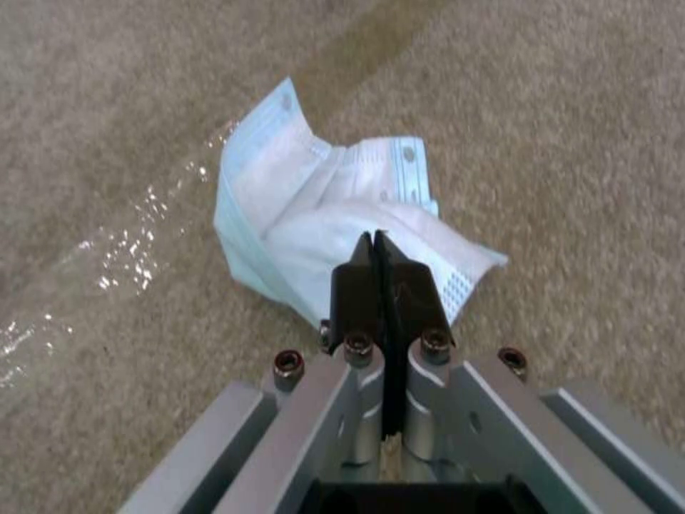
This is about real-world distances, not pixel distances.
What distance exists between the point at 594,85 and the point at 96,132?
1.014ft

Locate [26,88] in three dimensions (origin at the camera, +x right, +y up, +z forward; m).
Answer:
(-0.205, 0.082, 0.225)

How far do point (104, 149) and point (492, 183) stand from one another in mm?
220

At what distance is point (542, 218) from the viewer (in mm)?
178

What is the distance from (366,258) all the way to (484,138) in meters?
0.12

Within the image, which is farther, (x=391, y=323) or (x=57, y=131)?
(x=57, y=131)

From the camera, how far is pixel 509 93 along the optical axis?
0.723 ft

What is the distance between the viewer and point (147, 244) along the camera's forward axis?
0.566 feet

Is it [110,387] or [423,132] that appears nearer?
[110,387]

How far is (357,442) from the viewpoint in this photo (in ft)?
0.29

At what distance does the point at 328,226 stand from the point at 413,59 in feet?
0.46

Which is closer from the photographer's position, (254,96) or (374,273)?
(374,273)

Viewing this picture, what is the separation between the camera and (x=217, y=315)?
15.6cm

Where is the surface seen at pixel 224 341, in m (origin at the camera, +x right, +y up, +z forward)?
(-0.051, -0.027, 0.150)

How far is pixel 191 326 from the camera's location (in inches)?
6.05

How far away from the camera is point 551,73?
22.9cm

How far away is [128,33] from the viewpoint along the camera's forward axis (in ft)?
0.82
